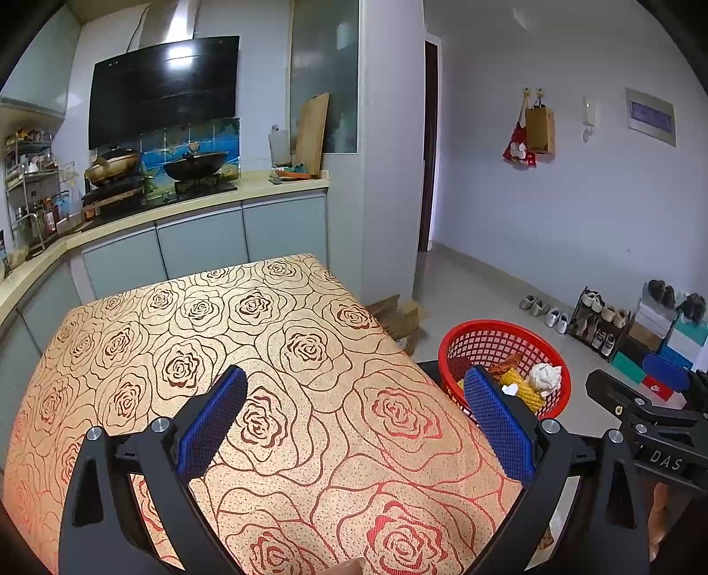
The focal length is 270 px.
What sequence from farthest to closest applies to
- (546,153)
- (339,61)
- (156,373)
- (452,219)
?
(452,219) > (546,153) > (339,61) > (156,373)

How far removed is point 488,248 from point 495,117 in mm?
1087

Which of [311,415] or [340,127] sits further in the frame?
[340,127]

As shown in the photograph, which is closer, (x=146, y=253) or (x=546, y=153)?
(x=146, y=253)

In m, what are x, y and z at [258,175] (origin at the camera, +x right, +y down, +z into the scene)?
(-0.545, -0.677, 1.388)

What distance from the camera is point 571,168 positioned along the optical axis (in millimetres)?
1217

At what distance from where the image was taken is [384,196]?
100.1 cm

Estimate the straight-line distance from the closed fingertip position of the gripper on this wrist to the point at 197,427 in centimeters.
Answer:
8.0

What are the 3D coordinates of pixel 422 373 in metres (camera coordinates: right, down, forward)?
(0.081, 0.094, 0.307)

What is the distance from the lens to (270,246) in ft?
3.678

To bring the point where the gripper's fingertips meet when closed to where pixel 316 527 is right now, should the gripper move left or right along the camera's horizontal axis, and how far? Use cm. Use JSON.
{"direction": "left", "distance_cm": 2.9}

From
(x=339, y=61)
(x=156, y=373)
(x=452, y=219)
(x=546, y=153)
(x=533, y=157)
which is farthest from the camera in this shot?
(x=452, y=219)

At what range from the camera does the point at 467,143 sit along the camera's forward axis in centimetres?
185.8

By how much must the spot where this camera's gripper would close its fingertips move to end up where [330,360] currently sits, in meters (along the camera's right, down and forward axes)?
(-0.028, 0.047, 0.198)

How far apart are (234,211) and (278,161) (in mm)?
616

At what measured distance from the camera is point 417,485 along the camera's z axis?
188 millimetres

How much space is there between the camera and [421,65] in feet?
2.606

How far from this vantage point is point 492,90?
4.747 ft

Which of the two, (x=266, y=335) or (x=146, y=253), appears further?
(x=146, y=253)

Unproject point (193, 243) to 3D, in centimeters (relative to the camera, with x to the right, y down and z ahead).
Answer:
(-62.7, -19.6, 92.6)

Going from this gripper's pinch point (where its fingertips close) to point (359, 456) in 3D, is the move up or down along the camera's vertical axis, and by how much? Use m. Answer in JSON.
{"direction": "down", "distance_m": 0.112}

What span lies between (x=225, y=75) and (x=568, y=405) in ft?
7.818

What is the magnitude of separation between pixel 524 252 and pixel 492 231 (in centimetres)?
32.4

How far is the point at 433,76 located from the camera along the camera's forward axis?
5.658ft

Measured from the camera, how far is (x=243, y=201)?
975mm

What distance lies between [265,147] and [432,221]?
1.677 metres

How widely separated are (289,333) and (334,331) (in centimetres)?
6.4
